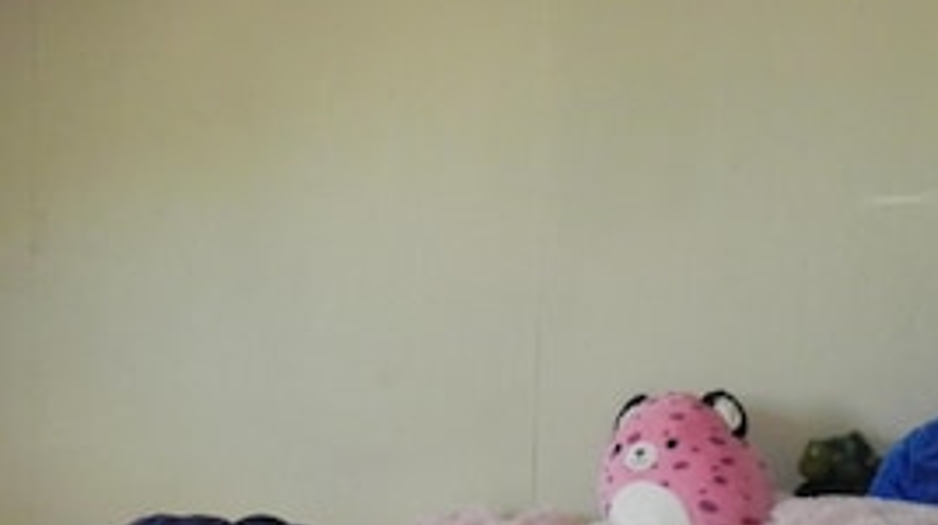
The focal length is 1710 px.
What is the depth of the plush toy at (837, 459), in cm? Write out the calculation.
Endpoints: (797, 462), (881, 462)
Real size ≈ 19.2 cm
Size in pixels = 881 − 797 = 84 px
Distance from the camera = focal length × real size / size in pixels = 1710 × 19.2 / 84 = 390.9 cm
